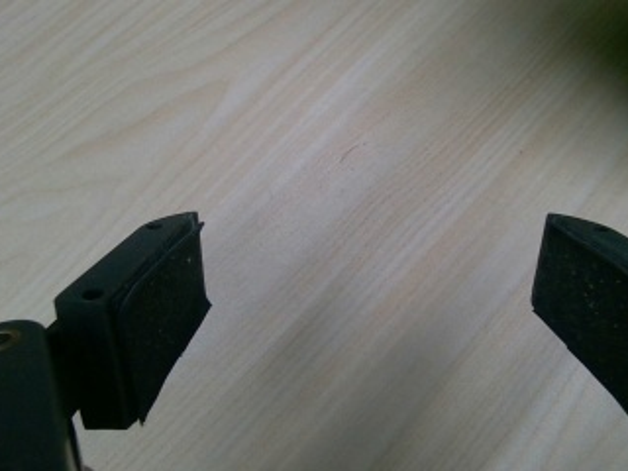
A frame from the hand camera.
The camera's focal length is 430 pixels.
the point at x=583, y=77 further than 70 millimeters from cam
Yes
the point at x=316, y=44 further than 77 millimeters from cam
Yes
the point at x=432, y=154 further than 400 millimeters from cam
No
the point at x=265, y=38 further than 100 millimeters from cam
Yes
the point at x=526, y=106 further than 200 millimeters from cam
No
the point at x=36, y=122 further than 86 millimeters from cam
Yes
